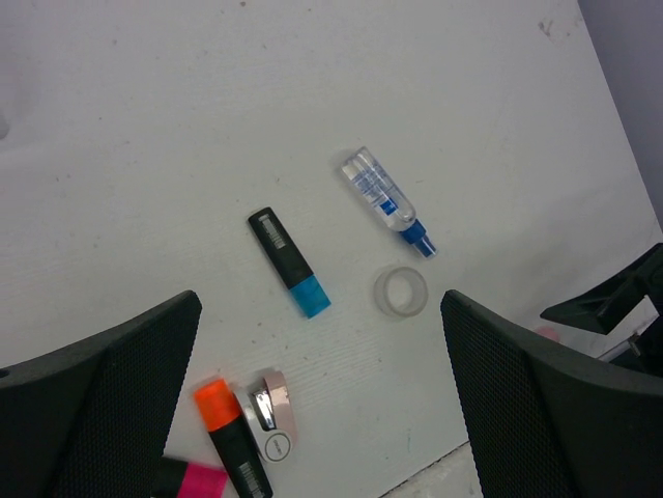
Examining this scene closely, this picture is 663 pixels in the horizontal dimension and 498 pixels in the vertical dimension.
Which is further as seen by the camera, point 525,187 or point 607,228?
point 607,228

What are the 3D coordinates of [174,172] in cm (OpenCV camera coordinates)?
(-14.1, -6.8, 34.7)

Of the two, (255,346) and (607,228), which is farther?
(607,228)

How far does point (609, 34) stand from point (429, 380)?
61.8 centimetres

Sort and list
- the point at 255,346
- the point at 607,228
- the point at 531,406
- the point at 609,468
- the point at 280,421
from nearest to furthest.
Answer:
the point at 609,468 → the point at 531,406 → the point at 280,421 → the point at 255,346 → the point at 607,228

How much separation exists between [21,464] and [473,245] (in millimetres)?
445

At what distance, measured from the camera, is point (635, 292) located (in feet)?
1.122

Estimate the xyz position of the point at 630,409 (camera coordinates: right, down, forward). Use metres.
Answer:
(0.045, 0.024, 0.062)

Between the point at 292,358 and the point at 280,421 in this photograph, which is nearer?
the point at 280,421

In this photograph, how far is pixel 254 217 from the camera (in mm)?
356

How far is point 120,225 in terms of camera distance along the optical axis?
324mm

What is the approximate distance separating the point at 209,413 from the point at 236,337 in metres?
0.063

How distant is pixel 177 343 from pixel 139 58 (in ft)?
1.050

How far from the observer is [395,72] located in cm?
45.8

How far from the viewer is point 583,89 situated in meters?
0.588

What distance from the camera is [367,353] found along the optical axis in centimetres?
38.7

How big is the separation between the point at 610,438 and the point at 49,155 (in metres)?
0.382

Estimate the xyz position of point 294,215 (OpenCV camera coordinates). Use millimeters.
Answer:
(-41, -35, 382)

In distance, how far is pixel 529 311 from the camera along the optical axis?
0.475 m

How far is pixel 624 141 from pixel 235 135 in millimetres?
581

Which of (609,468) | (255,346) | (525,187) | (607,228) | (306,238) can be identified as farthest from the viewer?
(607,228)

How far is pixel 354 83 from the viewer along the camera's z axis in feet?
1.422

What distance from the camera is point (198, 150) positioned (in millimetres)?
358
